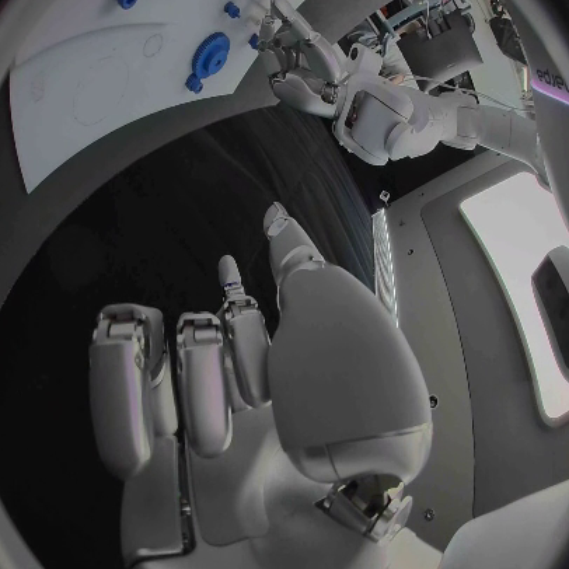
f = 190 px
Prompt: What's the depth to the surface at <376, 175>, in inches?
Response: 100

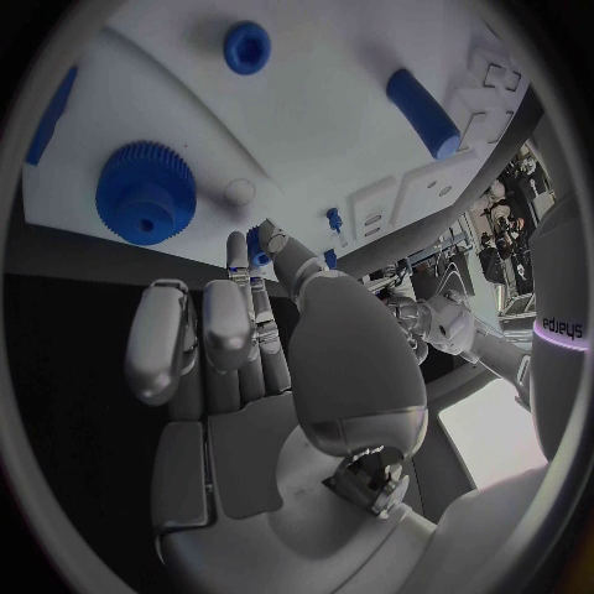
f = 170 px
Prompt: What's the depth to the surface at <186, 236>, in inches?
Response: 5

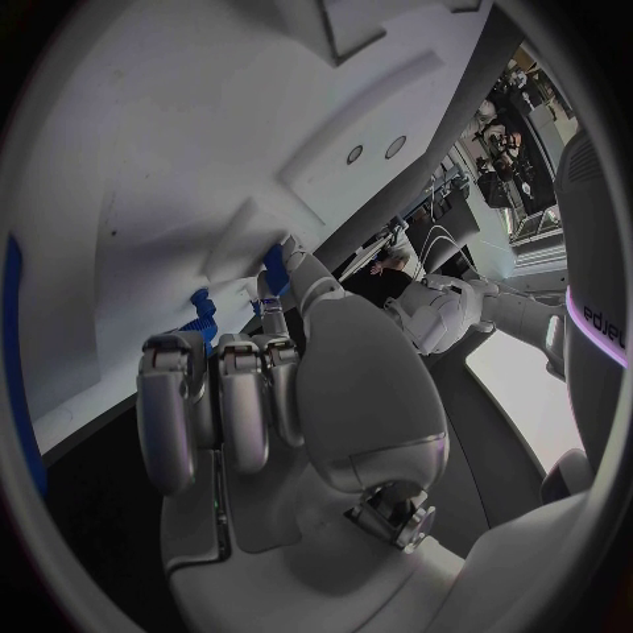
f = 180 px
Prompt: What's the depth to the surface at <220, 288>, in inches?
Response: 5

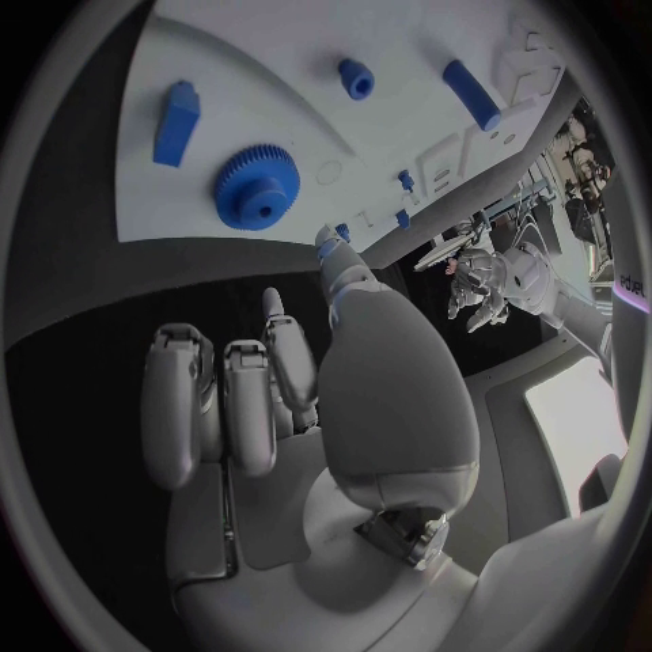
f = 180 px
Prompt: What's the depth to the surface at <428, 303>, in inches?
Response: 100

